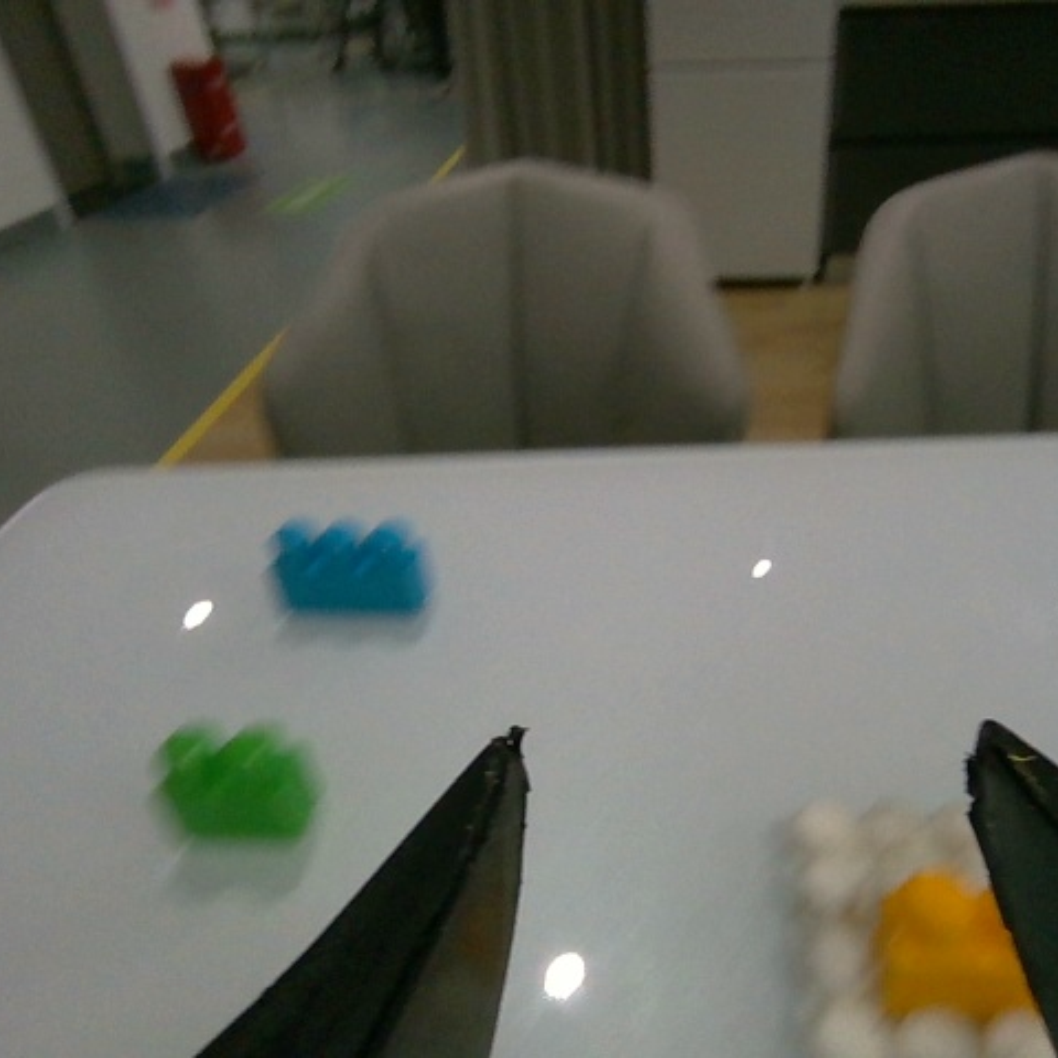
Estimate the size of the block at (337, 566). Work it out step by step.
Actual span ≈ 10.0 cm
Opposite edges: (274, 566), (424, 566)
Span in the image = 424 − 274 = 150 px
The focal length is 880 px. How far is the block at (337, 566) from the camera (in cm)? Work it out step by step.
Depth = focal length × actual span / span in the image = 880 × 10.0 / 150 = 58.7 cm
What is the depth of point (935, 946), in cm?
33.3
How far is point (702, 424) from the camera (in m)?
0.86
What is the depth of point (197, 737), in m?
0.43
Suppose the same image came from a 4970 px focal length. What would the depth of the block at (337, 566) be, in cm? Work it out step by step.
Depth = focal length × actual span / span in the image = 4970 × 10.0 / 150 = 331.3 cm
